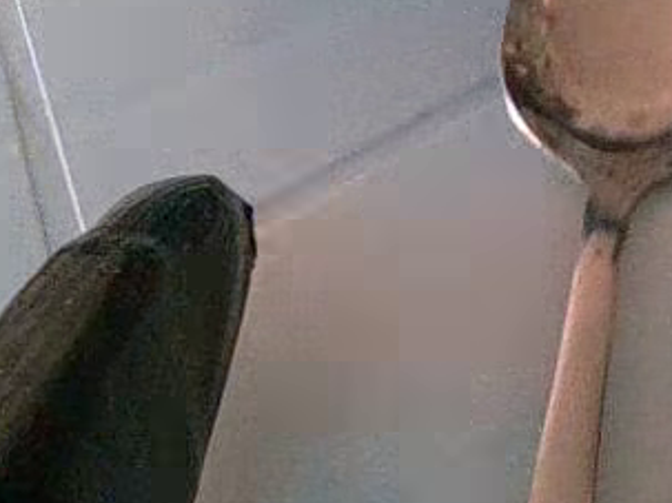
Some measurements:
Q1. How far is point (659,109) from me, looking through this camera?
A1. approx. 12.0 cm

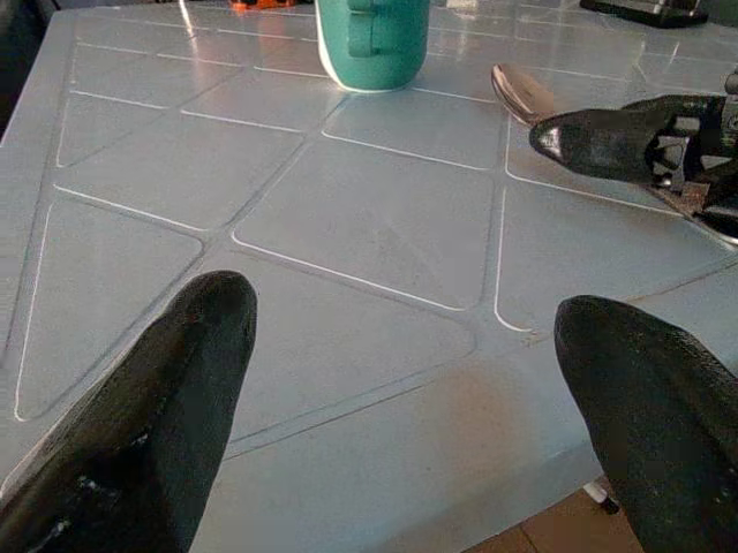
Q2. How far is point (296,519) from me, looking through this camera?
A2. approx. 10.6 cm

